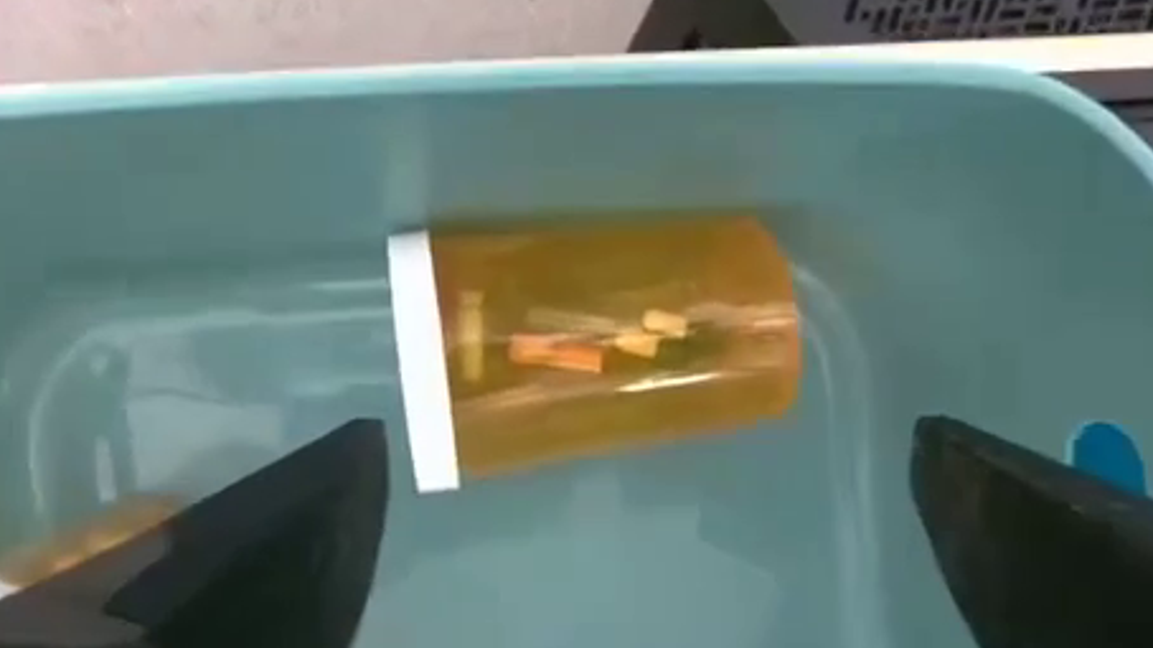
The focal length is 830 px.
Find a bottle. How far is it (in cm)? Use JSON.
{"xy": [600, 334], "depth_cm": 14.0}
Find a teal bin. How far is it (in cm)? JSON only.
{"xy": [74, 306], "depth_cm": 15.3}
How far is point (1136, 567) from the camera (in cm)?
6.9
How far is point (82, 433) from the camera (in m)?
0.158
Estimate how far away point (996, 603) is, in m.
0.089
